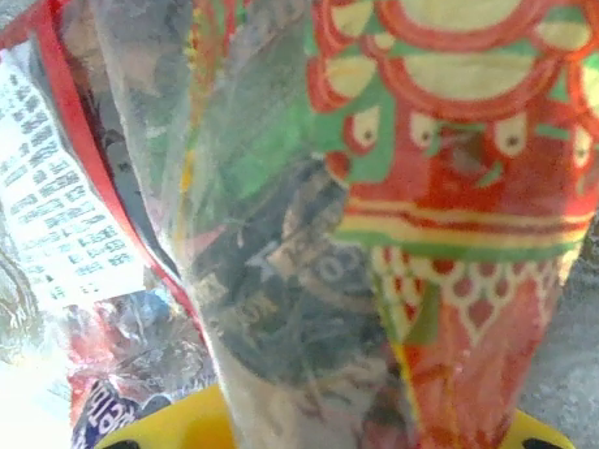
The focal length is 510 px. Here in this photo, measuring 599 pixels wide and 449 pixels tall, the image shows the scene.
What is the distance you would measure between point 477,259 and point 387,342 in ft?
0.043

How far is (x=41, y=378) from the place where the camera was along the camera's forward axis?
0.904ft

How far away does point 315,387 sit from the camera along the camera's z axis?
58 mm

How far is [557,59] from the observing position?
0.052 m

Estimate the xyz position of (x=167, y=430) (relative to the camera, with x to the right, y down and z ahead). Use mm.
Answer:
(-17, 27, 69)

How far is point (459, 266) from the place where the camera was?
0.054 m

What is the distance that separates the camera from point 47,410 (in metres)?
0.281

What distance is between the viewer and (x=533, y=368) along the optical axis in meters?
0.119

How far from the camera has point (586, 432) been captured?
4.58 inches

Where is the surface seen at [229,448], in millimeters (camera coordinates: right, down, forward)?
(-10, 31, 73)

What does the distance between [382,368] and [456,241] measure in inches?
0.63

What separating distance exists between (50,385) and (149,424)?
0.235 meters

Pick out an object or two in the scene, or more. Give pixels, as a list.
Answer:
- red packet (427, 204)

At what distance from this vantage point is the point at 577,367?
0.372ft
